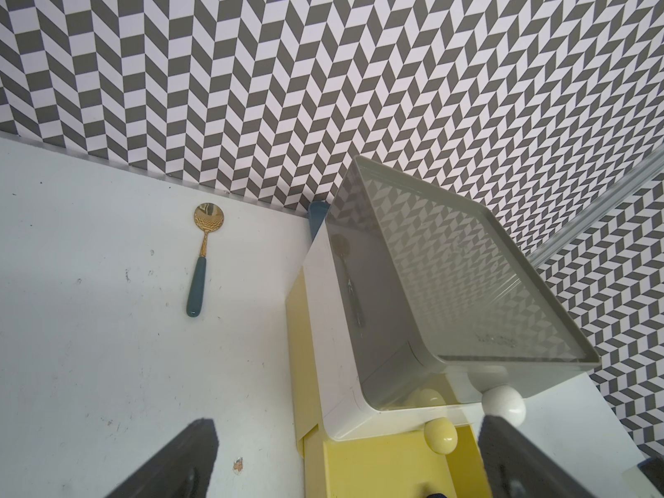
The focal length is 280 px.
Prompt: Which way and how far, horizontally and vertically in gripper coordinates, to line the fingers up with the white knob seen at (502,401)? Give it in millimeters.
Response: 122 mm to the right, 87 mm down

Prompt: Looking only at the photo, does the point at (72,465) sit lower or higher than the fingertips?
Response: lower

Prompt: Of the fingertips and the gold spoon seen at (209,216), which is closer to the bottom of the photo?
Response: the fingertips

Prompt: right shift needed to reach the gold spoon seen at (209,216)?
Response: no

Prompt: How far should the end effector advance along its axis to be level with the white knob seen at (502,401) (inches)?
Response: 3.1 in

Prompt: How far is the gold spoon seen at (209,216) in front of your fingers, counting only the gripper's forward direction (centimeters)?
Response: 34.0 cm

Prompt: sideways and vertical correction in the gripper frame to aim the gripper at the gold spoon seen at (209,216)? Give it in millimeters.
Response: 188 mm to the left, 39 mm down

